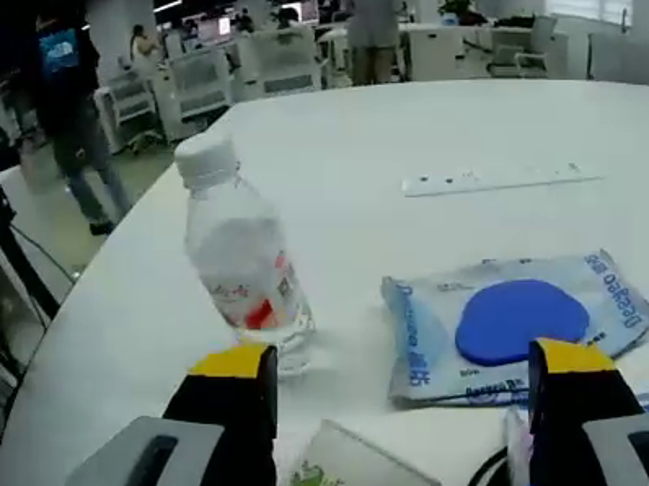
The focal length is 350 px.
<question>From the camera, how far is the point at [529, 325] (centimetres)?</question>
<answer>22.3 cm</answer>
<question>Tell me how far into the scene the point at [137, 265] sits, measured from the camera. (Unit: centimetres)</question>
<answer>40.8 cm</answer>
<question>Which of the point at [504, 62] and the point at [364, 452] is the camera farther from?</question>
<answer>The point at [504, 62]</answer>
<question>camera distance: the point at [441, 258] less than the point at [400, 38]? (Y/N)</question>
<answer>Y</answer>
